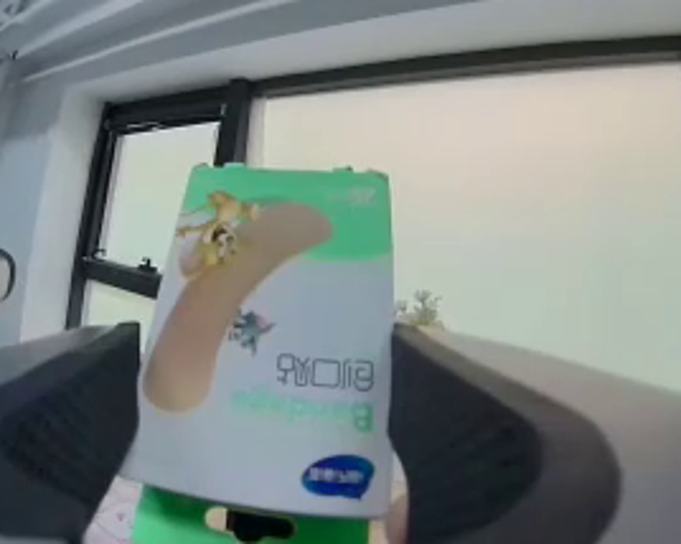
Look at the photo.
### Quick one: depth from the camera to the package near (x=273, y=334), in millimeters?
101 mm or so.

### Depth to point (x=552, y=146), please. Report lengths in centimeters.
About 111.6 cm from the camera.

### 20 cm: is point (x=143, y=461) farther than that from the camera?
No.

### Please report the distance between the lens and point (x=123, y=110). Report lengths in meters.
It's 1.700 m away.

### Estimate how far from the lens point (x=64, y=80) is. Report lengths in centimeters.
I'd say 150.4 cm.

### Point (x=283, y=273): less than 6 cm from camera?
No.

